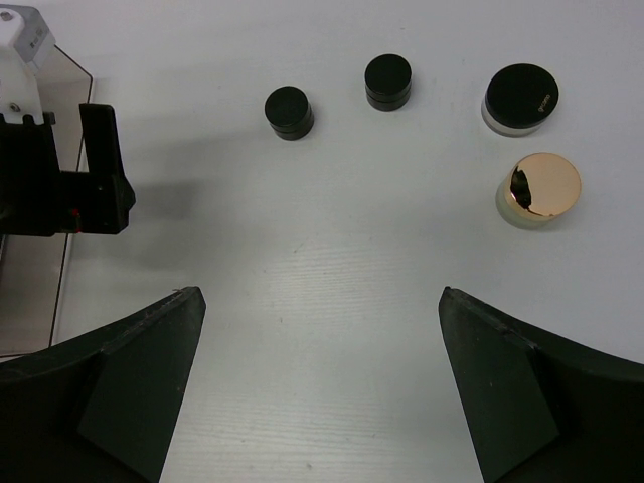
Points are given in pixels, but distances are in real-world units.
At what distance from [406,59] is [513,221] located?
7.90 inches

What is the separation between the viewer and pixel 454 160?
0.381m

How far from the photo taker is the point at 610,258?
339mm

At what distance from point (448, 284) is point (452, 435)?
0.128 m

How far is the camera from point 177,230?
0.417 meters

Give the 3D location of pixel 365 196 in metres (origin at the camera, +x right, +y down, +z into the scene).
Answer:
(0.046, -0.042, 0.389)

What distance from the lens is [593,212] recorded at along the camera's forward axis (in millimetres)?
349

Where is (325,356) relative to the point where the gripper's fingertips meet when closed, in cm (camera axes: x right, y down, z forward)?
(0.6, 8.6, 21.5)

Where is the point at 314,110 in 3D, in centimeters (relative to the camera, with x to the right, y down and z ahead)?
(-0.4, -13.7, 41.8)

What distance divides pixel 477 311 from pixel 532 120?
0.307 metres

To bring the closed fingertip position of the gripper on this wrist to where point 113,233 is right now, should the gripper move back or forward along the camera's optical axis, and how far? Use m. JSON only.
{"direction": "forward", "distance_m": 0.171}

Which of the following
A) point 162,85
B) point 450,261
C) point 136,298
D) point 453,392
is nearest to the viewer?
point 453,392

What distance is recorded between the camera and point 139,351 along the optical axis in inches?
3.91

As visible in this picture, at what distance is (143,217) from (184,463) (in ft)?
0.816

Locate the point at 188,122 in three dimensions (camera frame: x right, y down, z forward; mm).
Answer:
(-145, -132, 442)

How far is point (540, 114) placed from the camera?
0.350m

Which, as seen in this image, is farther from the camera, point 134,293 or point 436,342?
point 134,293

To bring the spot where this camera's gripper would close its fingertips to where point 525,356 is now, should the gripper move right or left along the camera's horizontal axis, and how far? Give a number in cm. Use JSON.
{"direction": "right", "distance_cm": 4.4}

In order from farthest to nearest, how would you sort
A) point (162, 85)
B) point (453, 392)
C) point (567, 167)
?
point (162, 85), point (453, 392), point (567, 167)

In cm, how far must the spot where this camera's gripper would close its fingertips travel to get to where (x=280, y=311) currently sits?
23.9

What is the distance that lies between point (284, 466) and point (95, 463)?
31.3cm

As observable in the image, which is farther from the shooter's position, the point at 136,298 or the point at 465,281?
the point at 136,298

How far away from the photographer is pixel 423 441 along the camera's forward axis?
0.336m

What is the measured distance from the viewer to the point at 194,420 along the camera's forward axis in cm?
37.3

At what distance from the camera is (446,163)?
15.03 inches

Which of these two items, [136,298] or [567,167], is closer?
[567,167]

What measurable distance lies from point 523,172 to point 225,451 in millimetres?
359
